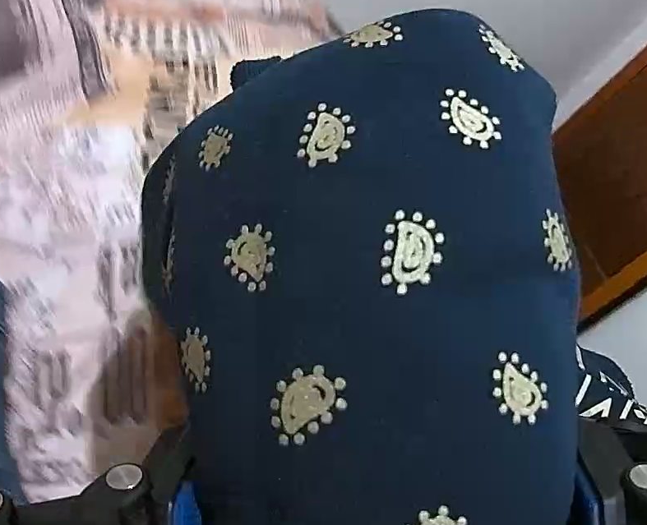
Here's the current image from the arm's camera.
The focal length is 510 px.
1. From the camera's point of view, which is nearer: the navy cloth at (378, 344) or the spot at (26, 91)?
the navy cloth at (378, 344)
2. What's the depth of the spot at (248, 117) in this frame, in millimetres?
97 mm
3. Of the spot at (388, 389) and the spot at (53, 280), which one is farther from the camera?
the spot at (53, 280)
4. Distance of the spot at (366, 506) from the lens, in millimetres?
68 mm
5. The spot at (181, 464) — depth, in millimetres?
86 mm
